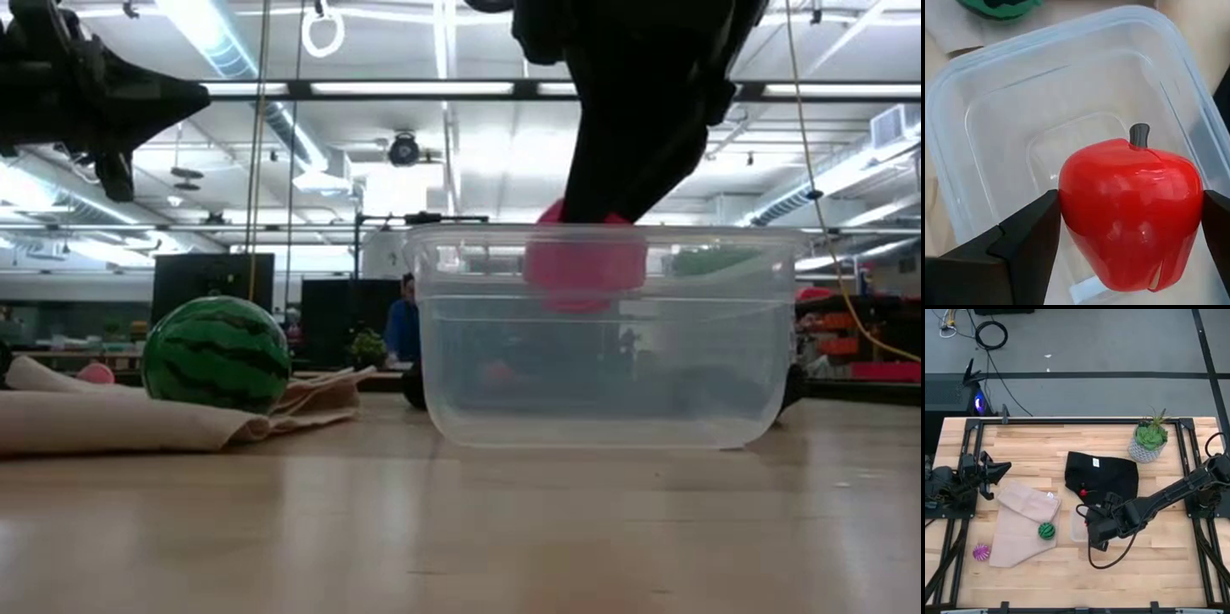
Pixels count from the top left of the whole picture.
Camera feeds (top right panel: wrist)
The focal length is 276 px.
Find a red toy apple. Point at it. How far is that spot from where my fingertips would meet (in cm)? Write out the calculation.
Where the fingertips would meet: at (1138, 201), depth ≈ 10.9 cm
Red toy apple: at (1129, 211), depth ≈ 9.1 cm
Ahead = object depth − fingertip depth = 9.1 − 10.9 = -1.8 cm
Right of the fingertips ≈ -0.5 cm
Down from the fingertips ≈ 0.0 cm
Distance = √(ahead² + right² + down²) = √((-1.8)² + (-0.5)² + 0.0²) = 1.9 cm
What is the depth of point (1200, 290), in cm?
20.1
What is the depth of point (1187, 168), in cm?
10.1
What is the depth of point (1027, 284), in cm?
6.9
